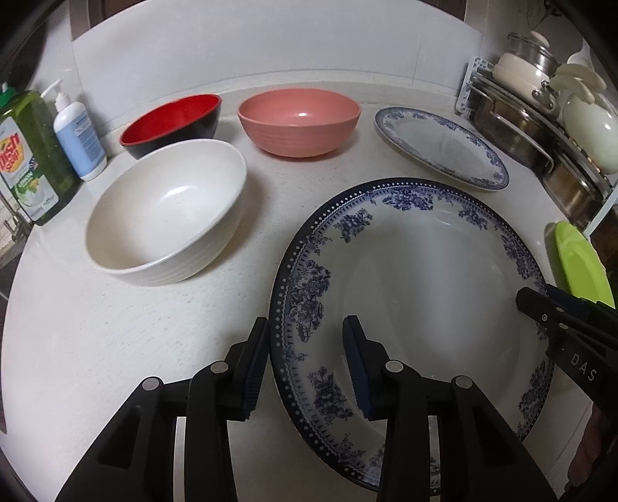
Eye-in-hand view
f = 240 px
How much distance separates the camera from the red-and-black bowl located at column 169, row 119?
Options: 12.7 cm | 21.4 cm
21.4 cm
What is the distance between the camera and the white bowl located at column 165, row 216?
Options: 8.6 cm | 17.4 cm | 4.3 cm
17.4 cm
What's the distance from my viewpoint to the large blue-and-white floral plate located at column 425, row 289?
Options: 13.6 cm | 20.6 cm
13.6 cm
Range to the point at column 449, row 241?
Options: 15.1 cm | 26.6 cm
15.1 cm
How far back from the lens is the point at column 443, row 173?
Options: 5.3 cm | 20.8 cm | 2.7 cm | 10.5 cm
20.8 cm
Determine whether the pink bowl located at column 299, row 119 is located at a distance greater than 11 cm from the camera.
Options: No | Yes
Yes
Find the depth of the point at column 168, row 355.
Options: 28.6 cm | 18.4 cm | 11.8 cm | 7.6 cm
11.8 cm
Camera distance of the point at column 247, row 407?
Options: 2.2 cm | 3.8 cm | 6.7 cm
6.7 cm
